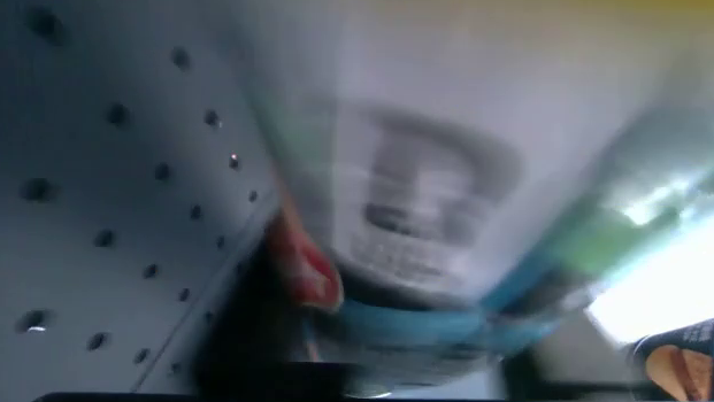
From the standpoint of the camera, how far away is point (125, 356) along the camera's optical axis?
0.421 ft

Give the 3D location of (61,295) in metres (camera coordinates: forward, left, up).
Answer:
(0.100, 0.079, -0.025)

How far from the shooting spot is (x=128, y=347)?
5.05 inches

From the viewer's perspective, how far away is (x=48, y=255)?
9.4 centimetres

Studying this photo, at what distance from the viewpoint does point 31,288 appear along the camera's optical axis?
3.65 inches

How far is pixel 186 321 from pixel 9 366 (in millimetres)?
61

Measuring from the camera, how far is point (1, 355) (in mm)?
91

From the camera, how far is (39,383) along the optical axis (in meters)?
0.102

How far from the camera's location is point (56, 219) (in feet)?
0.305

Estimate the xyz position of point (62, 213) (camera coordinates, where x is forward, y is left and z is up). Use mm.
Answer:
(94, 73, -3)

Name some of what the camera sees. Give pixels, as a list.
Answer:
- held can (451,201)

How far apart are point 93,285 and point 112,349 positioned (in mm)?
28

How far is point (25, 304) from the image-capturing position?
0.304 ft
